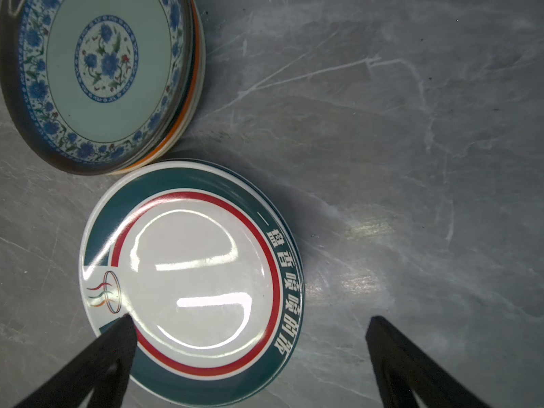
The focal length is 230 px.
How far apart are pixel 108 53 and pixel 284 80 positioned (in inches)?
4.85

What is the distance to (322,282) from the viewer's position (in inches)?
7.14

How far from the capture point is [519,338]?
0.567 feet

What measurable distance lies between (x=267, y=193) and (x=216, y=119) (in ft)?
0.219

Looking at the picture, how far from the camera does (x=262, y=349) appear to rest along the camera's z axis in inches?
6.70

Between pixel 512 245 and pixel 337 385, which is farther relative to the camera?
pixel 337 385

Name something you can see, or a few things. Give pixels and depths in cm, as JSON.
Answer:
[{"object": "teal-patterned plate", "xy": [99, 77], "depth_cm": 14.9}]

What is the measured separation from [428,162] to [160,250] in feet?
0.651

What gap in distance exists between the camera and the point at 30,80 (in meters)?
0.153

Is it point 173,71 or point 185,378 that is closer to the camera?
point 173,71

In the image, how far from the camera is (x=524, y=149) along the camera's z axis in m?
0.157

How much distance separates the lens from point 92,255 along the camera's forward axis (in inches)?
6.78

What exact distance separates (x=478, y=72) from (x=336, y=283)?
0.160 meters

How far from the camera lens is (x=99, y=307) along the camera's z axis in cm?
17.8

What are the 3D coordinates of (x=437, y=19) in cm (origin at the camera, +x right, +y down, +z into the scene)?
(10.5, -11.0, 15.1)

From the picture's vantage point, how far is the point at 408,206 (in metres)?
0.168

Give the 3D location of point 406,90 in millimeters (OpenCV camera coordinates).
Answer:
(89, -71, 158)

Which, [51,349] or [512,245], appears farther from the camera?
[51,349]
